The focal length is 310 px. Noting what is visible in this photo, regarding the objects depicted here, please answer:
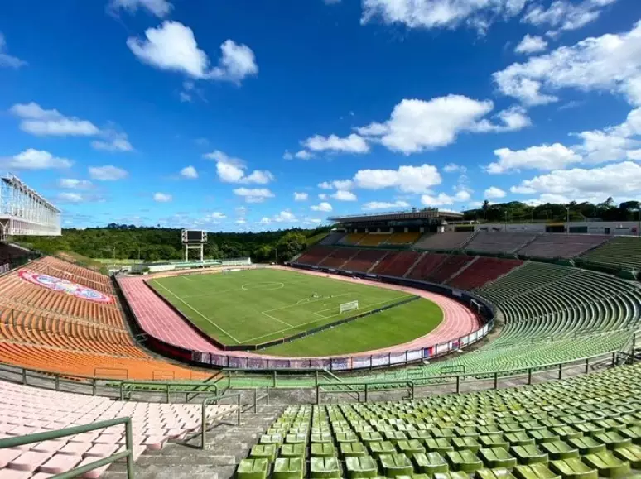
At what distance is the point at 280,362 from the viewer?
65.7 feet

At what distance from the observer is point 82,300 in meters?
31.2

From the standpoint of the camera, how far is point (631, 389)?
8.08 m

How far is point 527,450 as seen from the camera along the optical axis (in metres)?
4.92

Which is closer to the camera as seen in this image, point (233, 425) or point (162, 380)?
point (233, 425)

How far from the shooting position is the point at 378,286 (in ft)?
160

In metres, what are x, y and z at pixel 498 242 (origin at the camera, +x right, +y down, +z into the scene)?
(27.78, 0.52, 48.94)

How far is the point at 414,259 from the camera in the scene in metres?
56.4

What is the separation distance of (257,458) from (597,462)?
16.0 feet

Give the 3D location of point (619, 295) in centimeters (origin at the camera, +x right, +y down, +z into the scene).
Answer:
(2274, 429, 2394)

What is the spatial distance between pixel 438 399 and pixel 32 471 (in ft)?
29.5

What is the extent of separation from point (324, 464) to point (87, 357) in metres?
18.6

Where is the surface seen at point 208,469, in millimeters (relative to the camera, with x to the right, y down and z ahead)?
(-1519, 3116, 4254)

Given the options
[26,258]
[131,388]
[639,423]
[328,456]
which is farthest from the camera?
[26,258]

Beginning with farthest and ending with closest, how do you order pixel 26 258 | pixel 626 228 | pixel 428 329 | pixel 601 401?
1. pixel 626 228
2. pixel 26 258
3. pixel 428 329
4. pixel 601 401

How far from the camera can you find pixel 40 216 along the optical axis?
4422 centimetres

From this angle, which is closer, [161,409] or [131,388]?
[161,409]

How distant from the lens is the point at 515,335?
23.8 meters

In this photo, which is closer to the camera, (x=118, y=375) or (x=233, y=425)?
(x=233, y=425)

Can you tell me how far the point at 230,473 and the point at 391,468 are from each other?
2.19 metres

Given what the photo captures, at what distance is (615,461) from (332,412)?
5405 mm

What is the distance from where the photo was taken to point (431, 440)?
5.36 metres

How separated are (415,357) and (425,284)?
26830 millimetres
